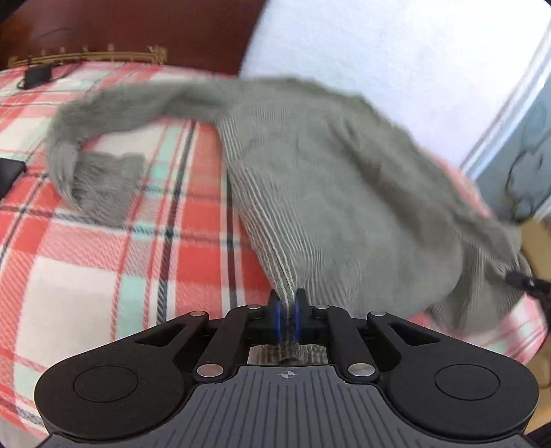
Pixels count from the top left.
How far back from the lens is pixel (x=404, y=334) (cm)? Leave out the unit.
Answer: 8.1
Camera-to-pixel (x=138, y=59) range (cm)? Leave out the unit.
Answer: 38.8
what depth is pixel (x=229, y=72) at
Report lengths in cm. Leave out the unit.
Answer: 46.7
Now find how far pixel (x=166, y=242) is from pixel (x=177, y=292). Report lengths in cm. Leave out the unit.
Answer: 4.3
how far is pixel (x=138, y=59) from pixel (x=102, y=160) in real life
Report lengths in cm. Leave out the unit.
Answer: 38.9
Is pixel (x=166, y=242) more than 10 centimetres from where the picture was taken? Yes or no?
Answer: Yes.
